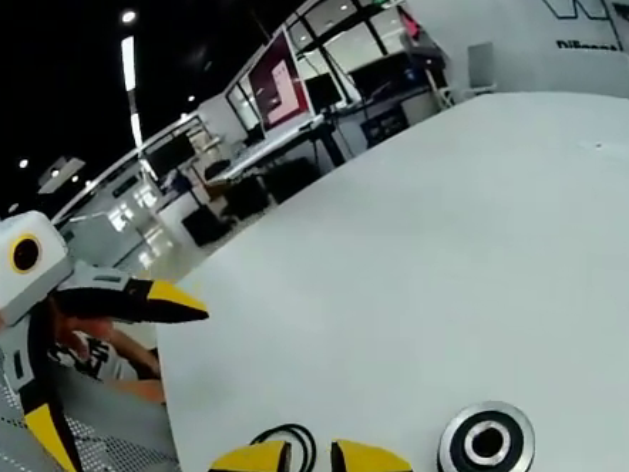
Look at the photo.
depth offset the surface at (219, 108) relative to the metal wheel near (487, 448) (inches): 194.3
depth reading for the surface at (199, 188) (inches): 151.6
the surface at (467, 178) depth value (inches): 13.2
distance camera to the surface at (326, 327) (inches): 8.5
